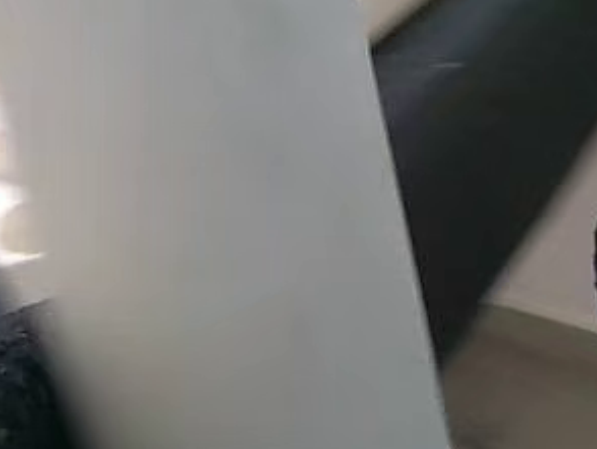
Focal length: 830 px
Input: From this vantage point, how far off is point [128, 240], in m?
Output: Approx. 0.077 m.
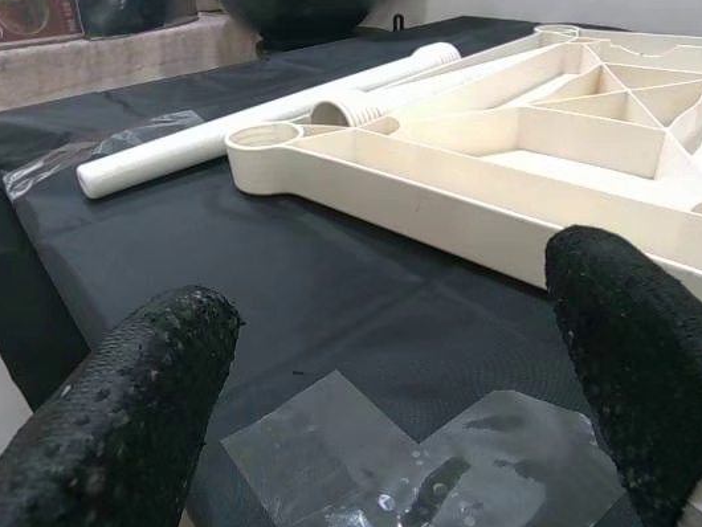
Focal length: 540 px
Input: From this vantage point, how far off is point [256, 269], in m?
Output: Approx. 0.308 m.
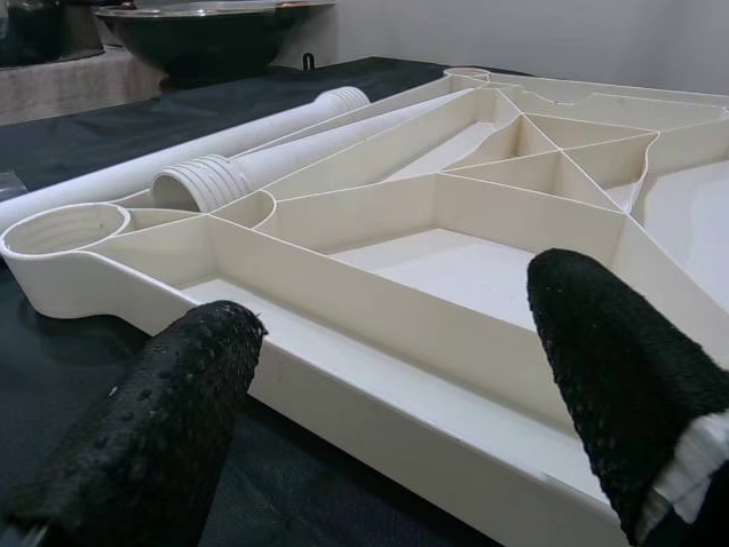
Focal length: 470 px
Input: From this vantage point, how far off is point [465, 244], in m?
Output: Approx. 0.261 m.
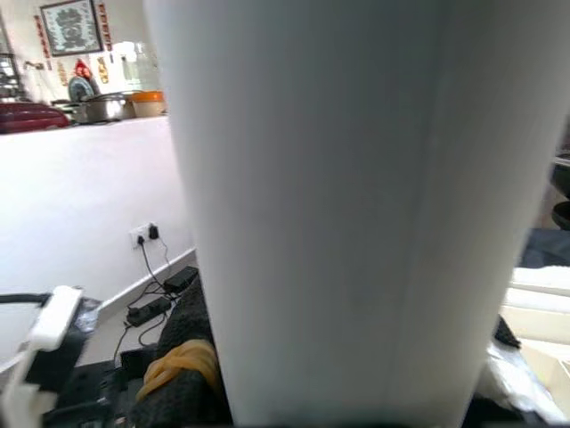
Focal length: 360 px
Input: From this vantage point, how far off is point [235, 331], in m?
Output: Approx. 0.057 m.
